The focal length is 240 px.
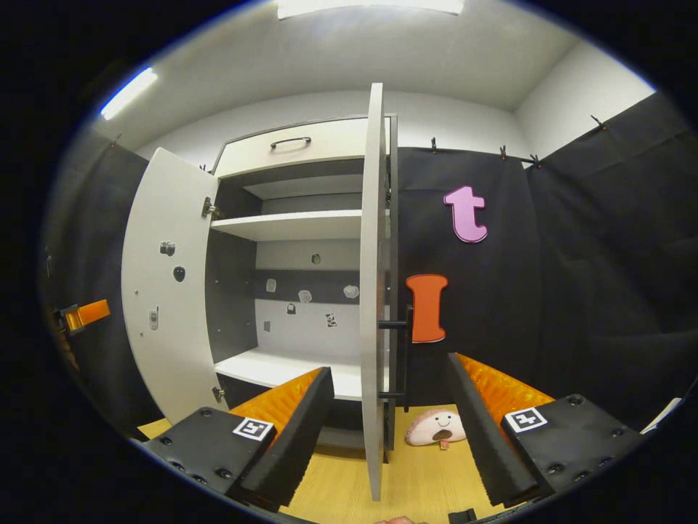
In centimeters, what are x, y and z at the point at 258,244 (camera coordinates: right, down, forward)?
(-19.4, -4.1, 47.0)

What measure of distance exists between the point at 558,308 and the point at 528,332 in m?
0.103

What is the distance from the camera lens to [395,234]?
272 millimetres

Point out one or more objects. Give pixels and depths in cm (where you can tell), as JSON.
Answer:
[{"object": "pale wood-grain floor", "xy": [412, 480]}, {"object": "round plush toy", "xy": [435, 427], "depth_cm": 29.2}, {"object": "slim black bar handle", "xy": [406, 359]}]

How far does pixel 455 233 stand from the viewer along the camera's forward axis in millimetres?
475

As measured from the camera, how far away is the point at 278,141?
0.306 m

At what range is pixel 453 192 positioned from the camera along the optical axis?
486 millimetres

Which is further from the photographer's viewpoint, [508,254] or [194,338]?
[508,254]

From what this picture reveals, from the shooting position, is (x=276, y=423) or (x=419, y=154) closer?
(x=276, y=423)

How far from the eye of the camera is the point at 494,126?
0.750 metres

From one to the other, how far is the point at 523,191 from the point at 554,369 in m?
0.544

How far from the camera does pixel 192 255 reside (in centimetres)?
28.8

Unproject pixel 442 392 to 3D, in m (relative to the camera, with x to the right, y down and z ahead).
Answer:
(0.209, 0.354, 0.439)

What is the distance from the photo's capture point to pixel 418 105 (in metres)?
0.805

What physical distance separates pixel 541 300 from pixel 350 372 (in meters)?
0.493

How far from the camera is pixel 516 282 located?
441 millimetres

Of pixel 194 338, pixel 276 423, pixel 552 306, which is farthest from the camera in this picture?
pixel 552 306

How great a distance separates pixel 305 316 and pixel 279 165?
1.017 ft
